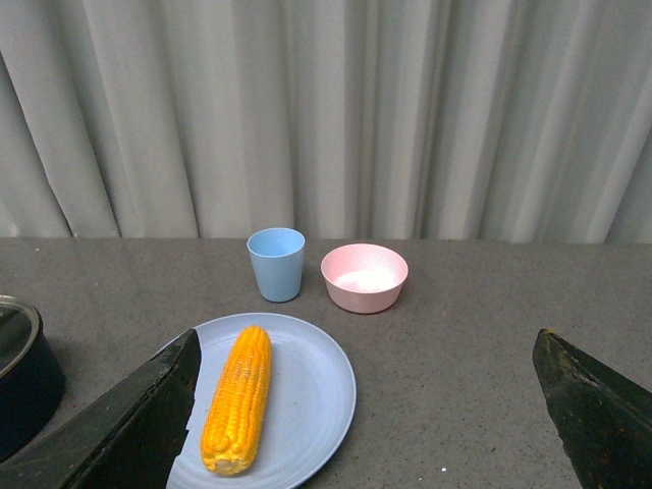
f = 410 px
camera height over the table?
Approx. 34.9 centimeters
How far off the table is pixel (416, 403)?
Approx. 0.0 centimeters
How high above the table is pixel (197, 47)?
Approx. 31.0 centimeters
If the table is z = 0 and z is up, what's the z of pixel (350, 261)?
Approx. 2.7 centimeters
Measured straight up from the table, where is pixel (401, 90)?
Approx. 24.8 centimeters
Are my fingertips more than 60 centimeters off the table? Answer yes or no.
No
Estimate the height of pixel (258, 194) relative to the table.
Approx. 8.8 centimeters
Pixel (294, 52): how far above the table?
Approx. 30.1 centimeters
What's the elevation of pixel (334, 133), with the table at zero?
Approx. 18.5 centimeters
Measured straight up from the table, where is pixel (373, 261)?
Approx. 2.7 centimeters
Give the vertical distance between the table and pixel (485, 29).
Approx. 33.1 centimeters
